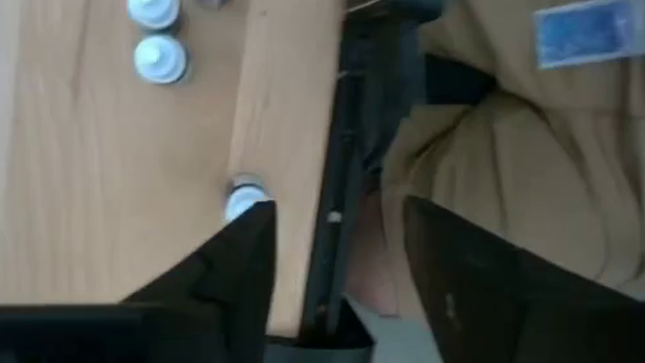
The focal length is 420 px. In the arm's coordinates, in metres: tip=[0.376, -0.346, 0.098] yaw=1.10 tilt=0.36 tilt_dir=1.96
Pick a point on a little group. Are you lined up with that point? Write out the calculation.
Little group: at (171, 5)
Where the gripper would land: (272, 160)
Offset right in the image ≈ -0.043 m
Offset up in the image ≈ 0.062 m
Image right, in the arm's axes = (cos(yaw), sin(yaw)) = (cos(1.10), sin(1.10)) = (0.454, 0.891)
Image up, in the arm's axes = (-sin(yaw), cos(yaw)) = (-0.891, 0.454)
Move = offset right × image right + offset up × image up = -0.043 × (0.454, 0.891) + 0.062 × (-0.891, 0.454) = (-0.075, -0.010) m
Target = tip + move = (0.376, -0.346) + (-0.075, -0.010) = (0.301, -0.356) m
Length of the move = √((-0.075)² + (-0.010)²) = 0.076 m
Lined up (within 0.02 m)? 0.076 ≥ 0.02, so no
